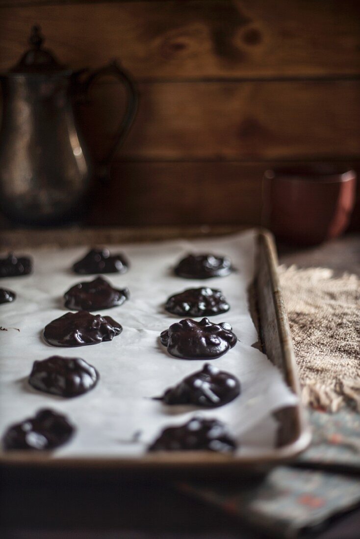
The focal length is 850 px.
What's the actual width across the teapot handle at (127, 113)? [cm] ~6.2 centimeters
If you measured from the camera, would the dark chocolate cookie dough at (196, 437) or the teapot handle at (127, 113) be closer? the dark chocolate cookie dough
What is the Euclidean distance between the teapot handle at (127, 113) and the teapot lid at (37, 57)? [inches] ~4.7 inches
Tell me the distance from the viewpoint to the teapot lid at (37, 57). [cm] ~92.6 centimeters
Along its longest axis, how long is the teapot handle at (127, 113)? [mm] ~133 millimeters
